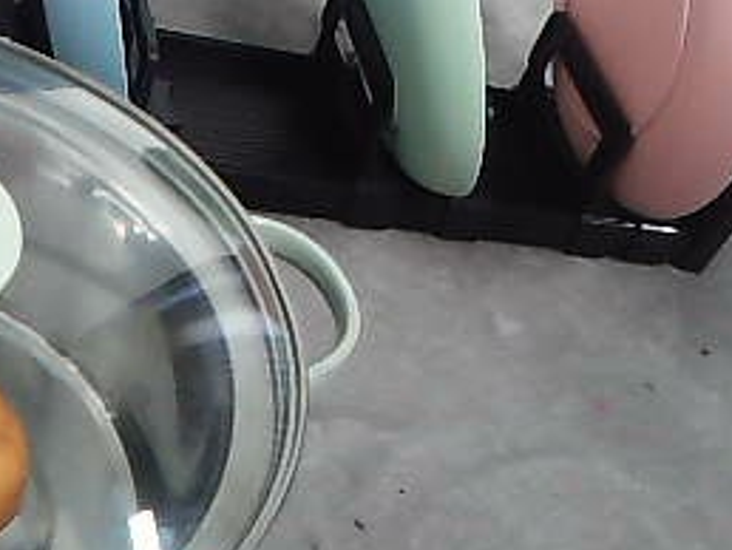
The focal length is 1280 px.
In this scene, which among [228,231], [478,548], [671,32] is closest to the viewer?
[228,231]

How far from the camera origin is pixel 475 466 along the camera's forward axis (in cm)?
56.1

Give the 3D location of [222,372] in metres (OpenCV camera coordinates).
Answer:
(-0.042, 0.029, 0.376)

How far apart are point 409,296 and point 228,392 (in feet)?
0.877

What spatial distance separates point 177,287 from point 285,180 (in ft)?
0.746

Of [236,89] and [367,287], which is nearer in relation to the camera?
[367,287]

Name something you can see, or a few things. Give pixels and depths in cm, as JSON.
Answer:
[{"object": "pink plate", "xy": [679, 15], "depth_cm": 61.2}]

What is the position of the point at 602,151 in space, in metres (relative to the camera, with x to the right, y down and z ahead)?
(0.120, -0.063, 0.674)

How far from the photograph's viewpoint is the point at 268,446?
347 millimetres

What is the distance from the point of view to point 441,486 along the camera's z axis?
1.788 feet

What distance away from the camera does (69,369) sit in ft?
1.473

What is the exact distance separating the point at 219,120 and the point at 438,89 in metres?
0.138

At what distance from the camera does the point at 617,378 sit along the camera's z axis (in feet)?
2.100

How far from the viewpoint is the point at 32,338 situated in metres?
0.451

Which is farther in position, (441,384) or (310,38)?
(310,38)

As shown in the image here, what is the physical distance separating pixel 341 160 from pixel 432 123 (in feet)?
0.271

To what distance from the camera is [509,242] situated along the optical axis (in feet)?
2.255

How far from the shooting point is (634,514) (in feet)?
1.891
